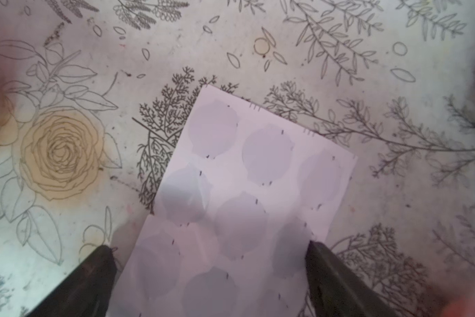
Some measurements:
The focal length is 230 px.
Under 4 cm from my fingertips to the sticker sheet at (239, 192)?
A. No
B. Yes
B
